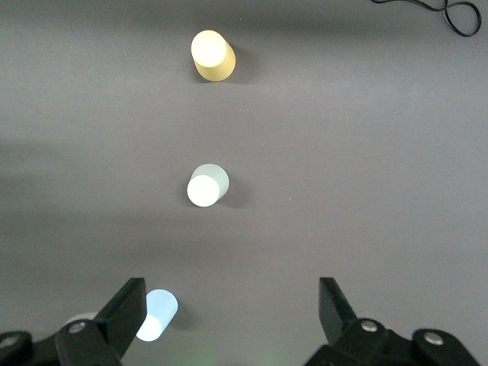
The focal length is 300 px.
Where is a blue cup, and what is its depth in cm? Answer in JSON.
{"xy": [156, 315], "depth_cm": 57.4}
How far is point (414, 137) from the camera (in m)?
0.569
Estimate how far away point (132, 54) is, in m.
0.555
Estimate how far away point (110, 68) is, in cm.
56.1
